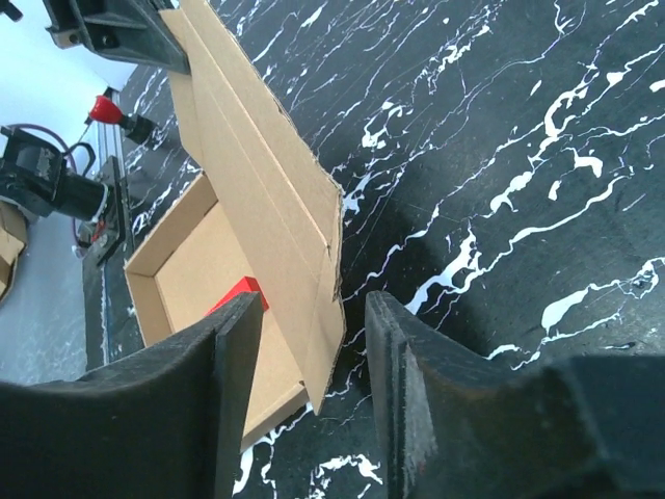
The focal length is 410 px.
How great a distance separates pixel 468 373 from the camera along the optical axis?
0.235 feet

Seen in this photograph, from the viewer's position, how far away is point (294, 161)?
17.0 centimetres

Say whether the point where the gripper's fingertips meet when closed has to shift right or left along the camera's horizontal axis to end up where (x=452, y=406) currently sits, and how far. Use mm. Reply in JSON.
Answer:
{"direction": "right", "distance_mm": 22}

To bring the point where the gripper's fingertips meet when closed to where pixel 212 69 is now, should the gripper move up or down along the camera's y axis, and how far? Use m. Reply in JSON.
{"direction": "up", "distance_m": 0.119}

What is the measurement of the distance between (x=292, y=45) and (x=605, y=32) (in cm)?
29.5

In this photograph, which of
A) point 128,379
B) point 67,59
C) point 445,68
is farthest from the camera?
point 67,59

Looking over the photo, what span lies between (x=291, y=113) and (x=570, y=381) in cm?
38.8

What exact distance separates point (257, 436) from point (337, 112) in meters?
0.262

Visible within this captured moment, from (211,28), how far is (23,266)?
845 millimetres

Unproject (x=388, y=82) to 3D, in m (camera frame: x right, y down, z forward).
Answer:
(0.043, -0.134, 0.321)

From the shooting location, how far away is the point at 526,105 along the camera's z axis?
243 mm

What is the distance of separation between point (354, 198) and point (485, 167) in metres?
0.098

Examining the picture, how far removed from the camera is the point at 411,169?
11.07 inches

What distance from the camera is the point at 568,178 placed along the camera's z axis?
0.215m

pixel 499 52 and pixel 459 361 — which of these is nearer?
pixel 459 361

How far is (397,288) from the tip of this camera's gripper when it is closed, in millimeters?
122

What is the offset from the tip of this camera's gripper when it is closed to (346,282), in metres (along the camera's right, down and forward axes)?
(0.017, 0.004, 0.140)

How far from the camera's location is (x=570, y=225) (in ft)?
0.682

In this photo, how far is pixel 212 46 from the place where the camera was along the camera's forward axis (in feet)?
0.698

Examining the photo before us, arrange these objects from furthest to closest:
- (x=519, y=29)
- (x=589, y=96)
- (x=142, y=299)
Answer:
(x=142, y=299) > (x=519, y=29) > (x=589, y=96)

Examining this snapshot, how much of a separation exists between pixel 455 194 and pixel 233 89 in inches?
5.65

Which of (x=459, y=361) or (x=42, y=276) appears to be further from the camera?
(x=42, y=276)

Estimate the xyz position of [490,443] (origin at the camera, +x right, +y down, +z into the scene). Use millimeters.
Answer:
(18, 21, 45)

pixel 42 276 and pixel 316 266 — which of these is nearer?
pixel 316 266

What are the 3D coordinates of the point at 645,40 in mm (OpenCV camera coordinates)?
(163, -111, 212)

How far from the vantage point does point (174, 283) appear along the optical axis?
1.350 ft

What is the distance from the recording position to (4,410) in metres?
0.032
